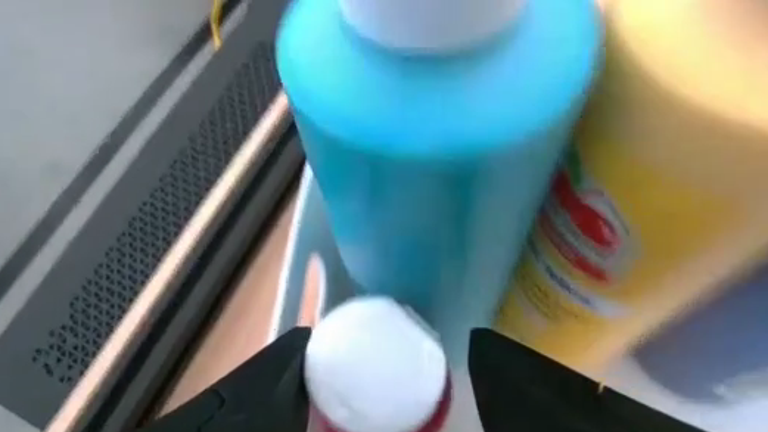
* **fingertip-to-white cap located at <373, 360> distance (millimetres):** 17
